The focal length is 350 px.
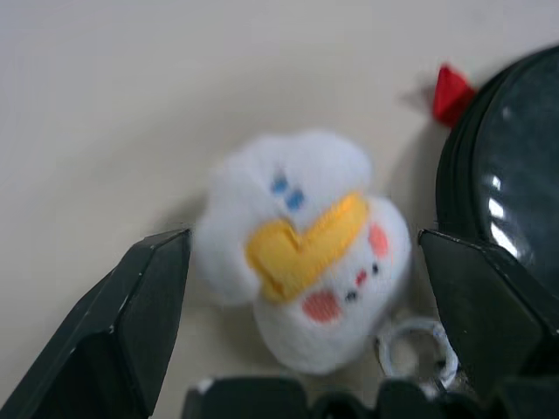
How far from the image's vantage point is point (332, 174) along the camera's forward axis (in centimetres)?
10.0

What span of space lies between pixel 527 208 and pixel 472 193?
0.89 inches

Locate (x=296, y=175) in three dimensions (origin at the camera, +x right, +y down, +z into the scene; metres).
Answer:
(0.005, -0.011, 0.099)

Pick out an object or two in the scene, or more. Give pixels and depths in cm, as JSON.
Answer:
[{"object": "small white plush charm", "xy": [301, 253], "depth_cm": 9.4}]

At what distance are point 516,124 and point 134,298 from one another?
14.8 cm

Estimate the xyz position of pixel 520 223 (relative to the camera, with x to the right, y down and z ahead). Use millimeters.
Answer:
(86, 4, 121)

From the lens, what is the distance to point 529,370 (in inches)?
2.49

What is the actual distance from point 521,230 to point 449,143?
42 mm

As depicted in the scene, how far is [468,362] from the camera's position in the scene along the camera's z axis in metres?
0.080

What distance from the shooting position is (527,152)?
0.131 metres

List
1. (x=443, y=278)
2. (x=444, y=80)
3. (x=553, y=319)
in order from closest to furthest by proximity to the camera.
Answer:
(x=553, y=319)
(x=443, y=278)
(x=444, y=80)

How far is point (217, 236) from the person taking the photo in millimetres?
97

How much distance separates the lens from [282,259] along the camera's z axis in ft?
0.309

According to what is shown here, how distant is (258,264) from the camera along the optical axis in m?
0.096

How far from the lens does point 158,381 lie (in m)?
0.073

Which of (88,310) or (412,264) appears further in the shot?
(412,264)

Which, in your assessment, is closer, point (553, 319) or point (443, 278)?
point (553, 319)

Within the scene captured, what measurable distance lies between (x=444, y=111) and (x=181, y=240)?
12.6cm
